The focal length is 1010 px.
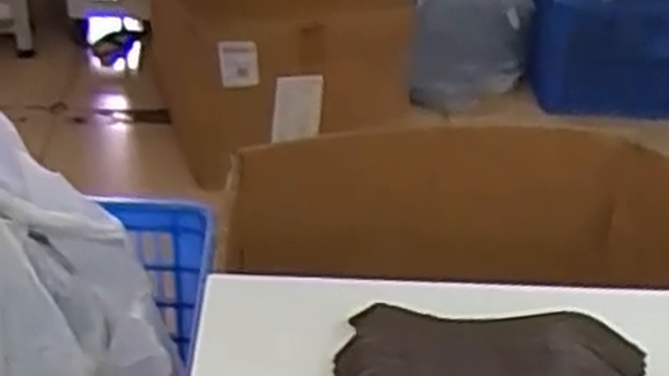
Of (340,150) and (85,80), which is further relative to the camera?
(85,80)

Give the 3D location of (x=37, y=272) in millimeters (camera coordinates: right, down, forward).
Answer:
(-277, 79, 930)

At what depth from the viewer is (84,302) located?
94.8cm

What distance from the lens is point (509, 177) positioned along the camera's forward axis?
118.7 cm

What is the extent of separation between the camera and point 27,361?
89.1cm

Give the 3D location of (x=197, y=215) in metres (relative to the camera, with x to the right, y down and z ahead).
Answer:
(-0.147, 0.030, 1.076)

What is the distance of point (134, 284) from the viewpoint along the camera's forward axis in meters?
1.001

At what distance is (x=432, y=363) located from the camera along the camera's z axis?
1.921 ft

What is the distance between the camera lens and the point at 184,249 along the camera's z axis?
1.103 m

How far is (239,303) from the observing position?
66.0cm

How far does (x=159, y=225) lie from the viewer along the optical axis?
1.092 m

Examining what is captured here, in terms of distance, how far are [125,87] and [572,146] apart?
1.741m

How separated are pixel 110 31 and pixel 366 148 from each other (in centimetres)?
165.4

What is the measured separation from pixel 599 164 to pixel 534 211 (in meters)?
0.095

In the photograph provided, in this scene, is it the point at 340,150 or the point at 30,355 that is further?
the point at 340,150

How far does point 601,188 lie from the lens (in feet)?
3.861

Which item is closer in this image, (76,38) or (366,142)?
(366,142)

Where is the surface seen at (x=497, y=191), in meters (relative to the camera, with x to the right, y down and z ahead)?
(0.191, 0.004, 1.194)

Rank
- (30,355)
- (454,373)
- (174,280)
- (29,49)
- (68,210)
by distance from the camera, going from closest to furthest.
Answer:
(454,373) → (30,355) → (68,210) → (174,280) → (29,49)

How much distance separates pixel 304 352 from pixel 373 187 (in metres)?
0.578

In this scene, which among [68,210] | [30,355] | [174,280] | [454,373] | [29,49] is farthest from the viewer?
[29,49]

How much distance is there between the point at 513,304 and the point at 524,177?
55.0 cm

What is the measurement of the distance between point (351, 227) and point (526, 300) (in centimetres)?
53.7
